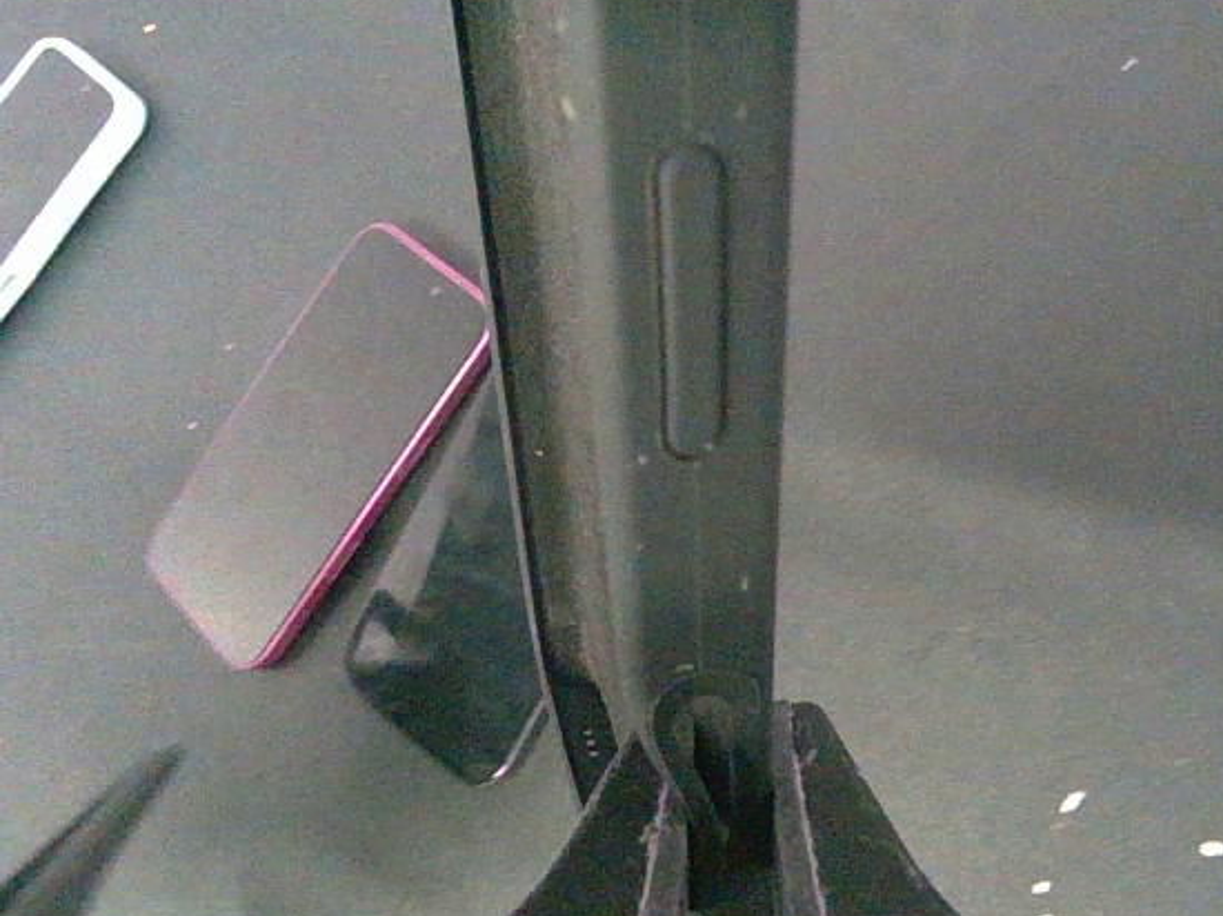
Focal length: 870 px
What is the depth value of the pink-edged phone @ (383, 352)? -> ~29.4 centimeters
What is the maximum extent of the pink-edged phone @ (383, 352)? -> ~14.8 centimeters
